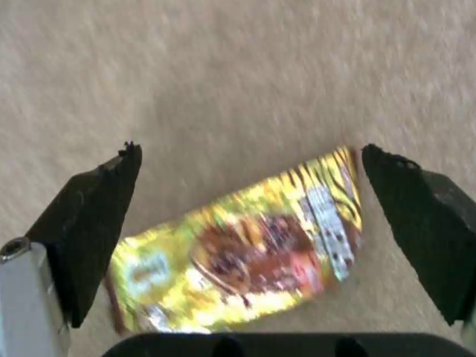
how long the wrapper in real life around 19.0 cm
